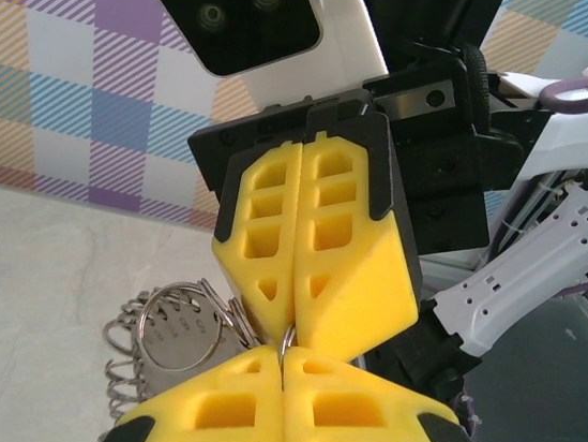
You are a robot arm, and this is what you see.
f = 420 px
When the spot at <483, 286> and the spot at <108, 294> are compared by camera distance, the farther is the spot at <108, 294>.
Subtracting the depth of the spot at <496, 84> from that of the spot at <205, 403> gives -204 mm.
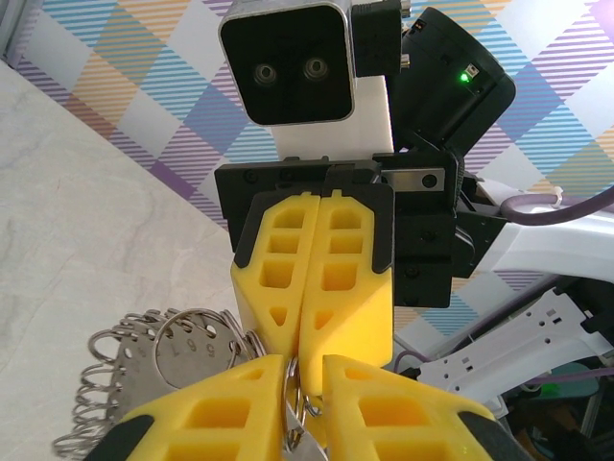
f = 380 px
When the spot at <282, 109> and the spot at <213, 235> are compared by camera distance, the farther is the spot at <213, 235>.
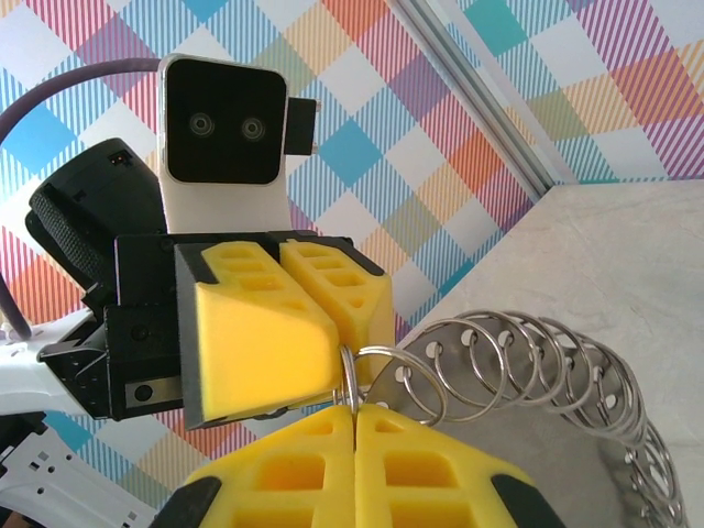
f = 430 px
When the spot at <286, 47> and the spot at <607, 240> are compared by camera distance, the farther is the spot at <286, 47>.
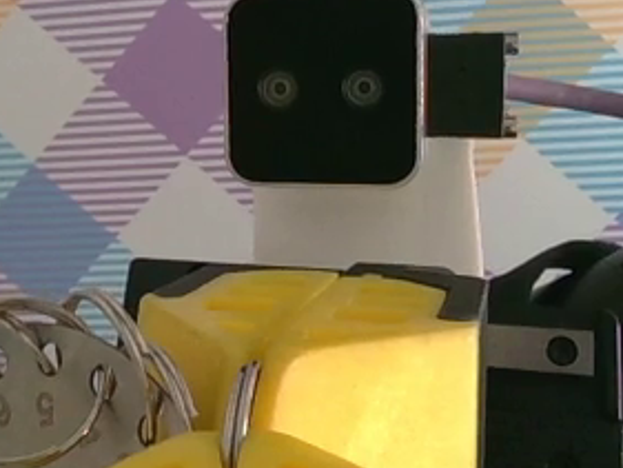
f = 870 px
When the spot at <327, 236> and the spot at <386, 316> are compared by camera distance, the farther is the spot at <327, 236>.
